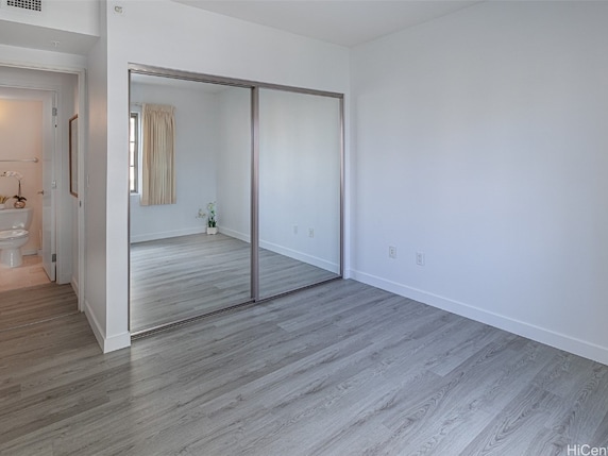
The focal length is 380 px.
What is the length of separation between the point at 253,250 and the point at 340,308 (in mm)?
1023

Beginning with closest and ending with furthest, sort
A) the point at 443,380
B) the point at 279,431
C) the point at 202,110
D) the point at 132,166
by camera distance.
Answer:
the point at 279,431, the point at 443,380, the point at 132,166, the point at 202,110

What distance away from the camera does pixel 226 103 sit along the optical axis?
3.66 meters

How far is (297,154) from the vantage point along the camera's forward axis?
4.16 metres

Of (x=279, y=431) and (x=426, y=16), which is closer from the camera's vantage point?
(x=279, y=431)

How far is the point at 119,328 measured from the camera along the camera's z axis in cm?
287

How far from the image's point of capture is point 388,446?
1846 mm

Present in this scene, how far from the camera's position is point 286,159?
4.05m

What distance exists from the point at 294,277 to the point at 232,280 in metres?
0.71

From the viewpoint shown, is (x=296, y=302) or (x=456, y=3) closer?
(x=456, y=3)

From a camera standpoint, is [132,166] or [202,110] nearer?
[132,166]

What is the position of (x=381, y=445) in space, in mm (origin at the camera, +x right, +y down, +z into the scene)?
(377, 1062, 1852)

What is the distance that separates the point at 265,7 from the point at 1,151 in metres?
4.52

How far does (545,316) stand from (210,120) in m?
3.31

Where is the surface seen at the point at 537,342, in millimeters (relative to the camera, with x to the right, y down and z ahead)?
(1803, 886, 2901)

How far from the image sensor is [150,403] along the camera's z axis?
2.21 m

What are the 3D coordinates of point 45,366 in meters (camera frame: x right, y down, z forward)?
(-1.74, 0.93, 2.63)

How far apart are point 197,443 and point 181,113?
2707 millimetres

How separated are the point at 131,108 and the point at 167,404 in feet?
7.01

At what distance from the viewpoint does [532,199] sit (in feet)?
9.46

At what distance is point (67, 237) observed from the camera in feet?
14.4

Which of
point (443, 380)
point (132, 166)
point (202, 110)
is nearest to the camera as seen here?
point (443, 380)

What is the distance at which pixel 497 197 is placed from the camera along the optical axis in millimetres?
3102
